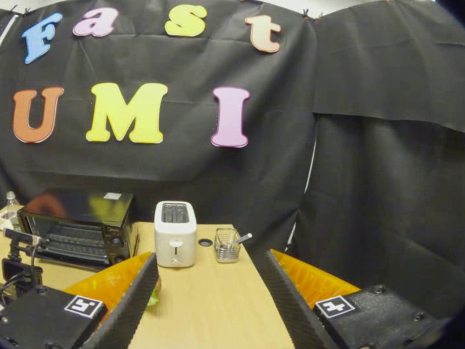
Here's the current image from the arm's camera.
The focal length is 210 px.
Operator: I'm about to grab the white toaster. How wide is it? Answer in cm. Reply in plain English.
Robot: The white toaster measures 11.6 cm across.
